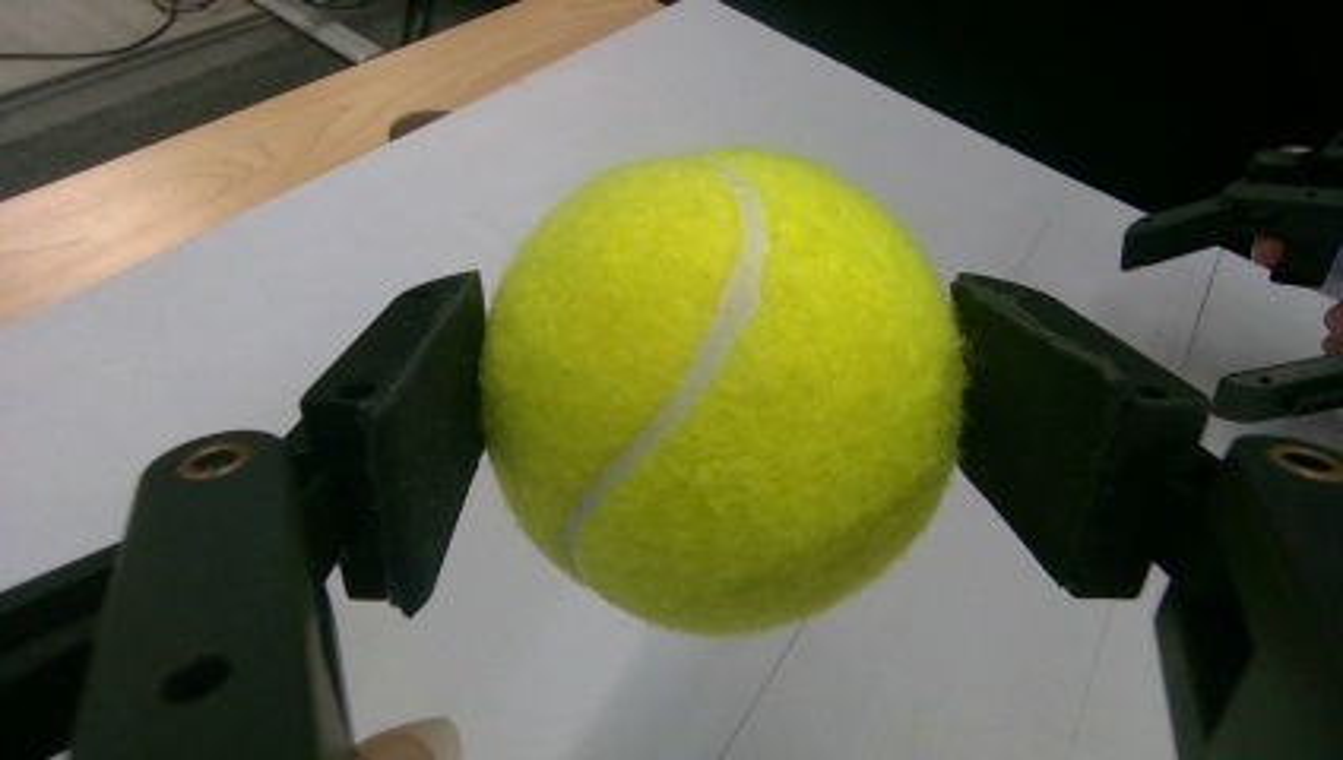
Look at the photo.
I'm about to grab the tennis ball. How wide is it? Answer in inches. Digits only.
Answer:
2.3
